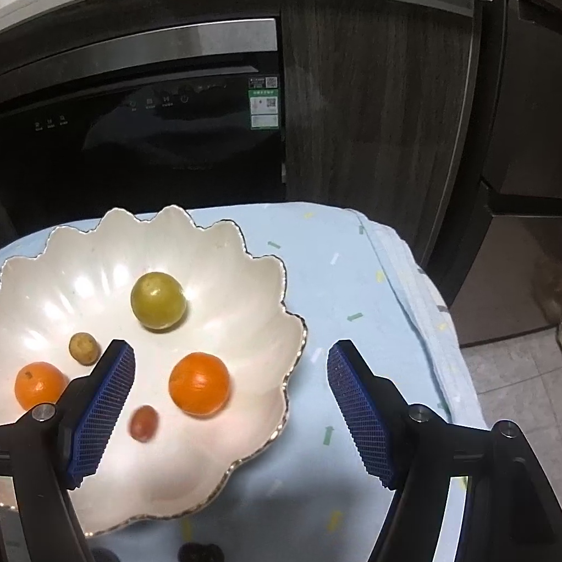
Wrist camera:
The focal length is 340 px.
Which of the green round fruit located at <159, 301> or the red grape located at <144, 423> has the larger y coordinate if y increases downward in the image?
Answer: The red grape.
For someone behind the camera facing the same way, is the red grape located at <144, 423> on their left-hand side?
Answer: Yes.
